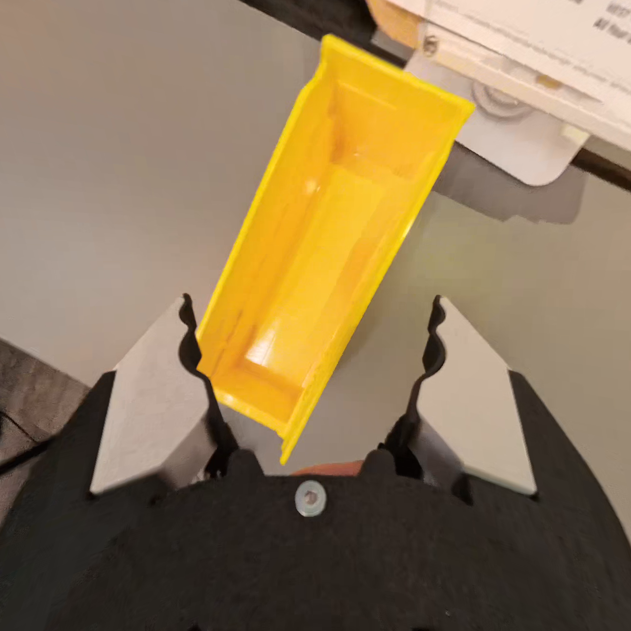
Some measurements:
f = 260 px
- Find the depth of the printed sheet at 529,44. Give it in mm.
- 191 mm.
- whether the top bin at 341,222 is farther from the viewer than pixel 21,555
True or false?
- True.
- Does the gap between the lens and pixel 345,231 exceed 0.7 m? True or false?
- False.
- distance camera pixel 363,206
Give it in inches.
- 11.7 in.
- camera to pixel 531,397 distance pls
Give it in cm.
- 7.4 cm.
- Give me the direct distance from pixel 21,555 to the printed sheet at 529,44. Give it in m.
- 0.345 m.
